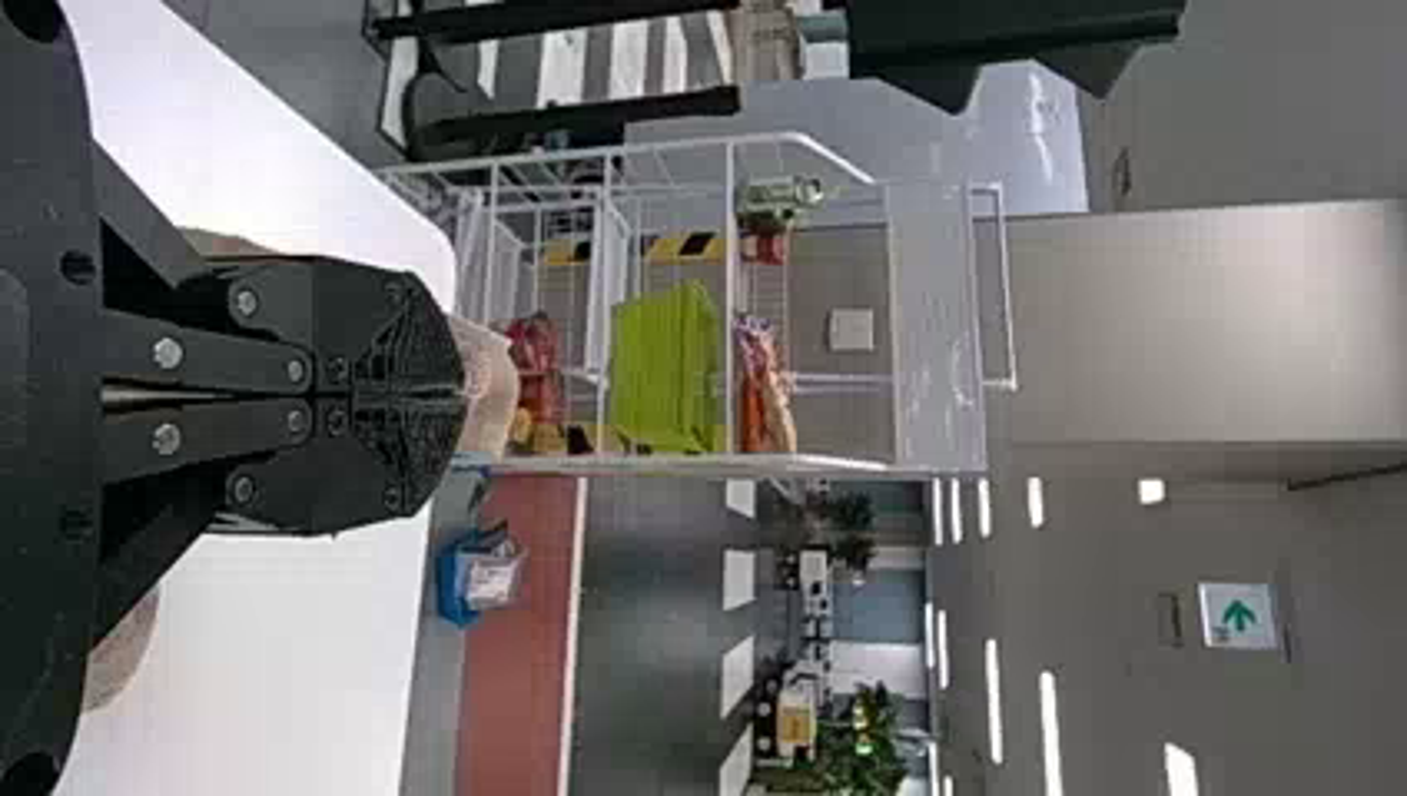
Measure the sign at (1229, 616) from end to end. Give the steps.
Physical span ≈ 24.6 cm
Endpoints: (1202, 616), (1275, 616)
Span in pixels = 1275 - 1202 = 73 px
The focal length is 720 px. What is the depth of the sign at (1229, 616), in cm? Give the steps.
Distance = focal length * physical span / span in pixels = 720 * 24.6 / 73 = 242.6 cm
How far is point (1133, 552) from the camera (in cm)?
404.2
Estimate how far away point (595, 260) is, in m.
1.998
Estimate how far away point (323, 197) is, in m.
0.508
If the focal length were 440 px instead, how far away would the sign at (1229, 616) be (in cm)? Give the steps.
Distance = focal length * physical span / span in pixels = 440 * 24.6 / 73 = 148.3 cm
